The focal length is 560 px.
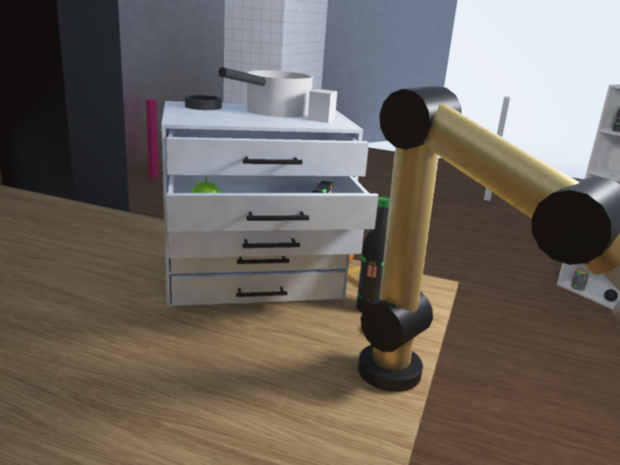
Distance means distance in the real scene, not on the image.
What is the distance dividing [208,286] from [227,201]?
336 millimetres

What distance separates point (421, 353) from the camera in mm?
1288

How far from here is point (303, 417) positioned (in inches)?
41.65

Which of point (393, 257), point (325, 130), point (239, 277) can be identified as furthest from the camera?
point (239, 277)

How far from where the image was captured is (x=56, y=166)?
216.2cm

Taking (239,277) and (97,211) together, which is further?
(97,211)

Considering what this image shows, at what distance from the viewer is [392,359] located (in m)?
1.149

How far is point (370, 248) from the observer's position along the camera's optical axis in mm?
1372

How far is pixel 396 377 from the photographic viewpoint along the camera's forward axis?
1137 millimetres

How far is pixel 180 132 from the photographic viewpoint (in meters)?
1.465

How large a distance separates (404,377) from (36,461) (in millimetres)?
680

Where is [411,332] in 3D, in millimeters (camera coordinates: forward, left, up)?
(1109, -202, -197)

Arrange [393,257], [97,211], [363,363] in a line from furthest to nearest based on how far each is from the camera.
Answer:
[97,211] > [363,363] > [393,257]

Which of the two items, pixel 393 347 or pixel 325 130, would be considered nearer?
pixel 393 347

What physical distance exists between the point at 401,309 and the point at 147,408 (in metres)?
0.518

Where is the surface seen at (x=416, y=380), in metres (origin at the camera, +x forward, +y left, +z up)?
(1.157, -0.220, -0.305)

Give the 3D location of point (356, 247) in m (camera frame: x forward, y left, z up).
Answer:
(1.310, -0.110, -0.035)

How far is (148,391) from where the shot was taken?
1.096 meters

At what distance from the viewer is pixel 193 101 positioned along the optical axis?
1420 mm

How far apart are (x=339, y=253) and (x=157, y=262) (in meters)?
0.610

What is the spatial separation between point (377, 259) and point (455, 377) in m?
1.130

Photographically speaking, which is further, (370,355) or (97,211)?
(97,211)

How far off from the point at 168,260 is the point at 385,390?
596 millimetres
